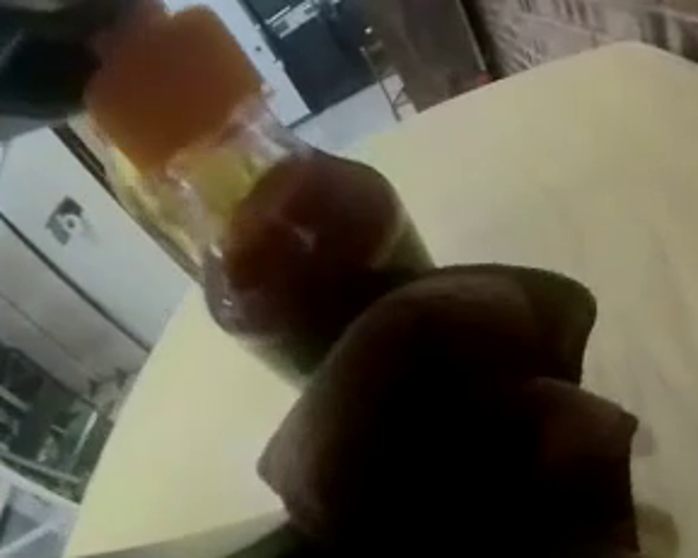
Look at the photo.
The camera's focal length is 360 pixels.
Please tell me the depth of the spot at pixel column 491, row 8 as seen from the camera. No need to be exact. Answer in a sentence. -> In this image, the depth of the spot at pixel column 491, row 8 is roughly 121 centimetres.
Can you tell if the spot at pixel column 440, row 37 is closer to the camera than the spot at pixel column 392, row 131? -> No.
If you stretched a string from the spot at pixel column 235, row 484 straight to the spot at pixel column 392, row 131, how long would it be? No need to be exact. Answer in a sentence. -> The direct distance between the spot at pixel column 235, row 484 and the spot at pixel column 392, row 131 works out to 43 centimetres.
